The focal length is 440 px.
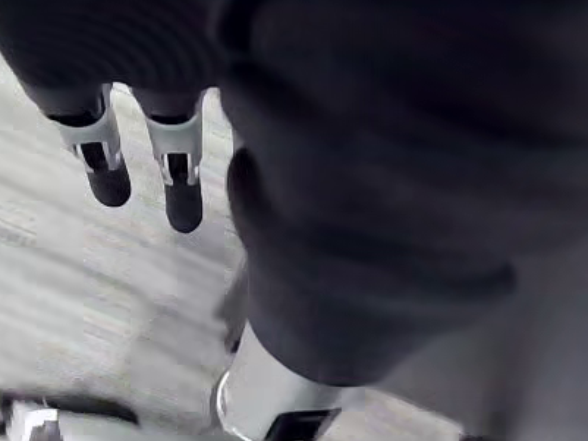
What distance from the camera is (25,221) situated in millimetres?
564

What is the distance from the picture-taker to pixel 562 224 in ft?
0.230

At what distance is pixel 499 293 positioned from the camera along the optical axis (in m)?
0.079

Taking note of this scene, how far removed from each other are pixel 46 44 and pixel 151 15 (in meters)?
0.020

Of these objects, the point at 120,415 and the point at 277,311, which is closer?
the point at 277,311

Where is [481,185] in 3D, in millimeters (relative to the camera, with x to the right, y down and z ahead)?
(24, -4, 62)

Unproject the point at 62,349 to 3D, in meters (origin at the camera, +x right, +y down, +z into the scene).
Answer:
(-0.296, 0.163, 0.520)

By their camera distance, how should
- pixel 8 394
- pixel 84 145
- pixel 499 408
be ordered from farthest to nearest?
pixel 8 394 → pixel 499 408 → pixel 84 145

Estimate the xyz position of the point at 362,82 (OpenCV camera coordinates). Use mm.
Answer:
(7, -15, 55)

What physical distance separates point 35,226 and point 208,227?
23.7 cm

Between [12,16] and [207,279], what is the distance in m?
0.577

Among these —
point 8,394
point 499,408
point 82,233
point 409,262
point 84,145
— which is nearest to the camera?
point 409,262

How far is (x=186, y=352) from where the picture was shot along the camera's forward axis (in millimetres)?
573

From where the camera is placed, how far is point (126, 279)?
0.582m

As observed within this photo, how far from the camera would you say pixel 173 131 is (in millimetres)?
195

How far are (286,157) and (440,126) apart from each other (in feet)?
0.064

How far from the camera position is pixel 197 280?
616mm

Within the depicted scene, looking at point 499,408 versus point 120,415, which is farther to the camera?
point 120,415

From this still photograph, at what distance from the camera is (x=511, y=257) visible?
2.83 inches

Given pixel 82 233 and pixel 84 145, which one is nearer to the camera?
pixel 84 145

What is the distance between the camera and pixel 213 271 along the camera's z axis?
0.629m
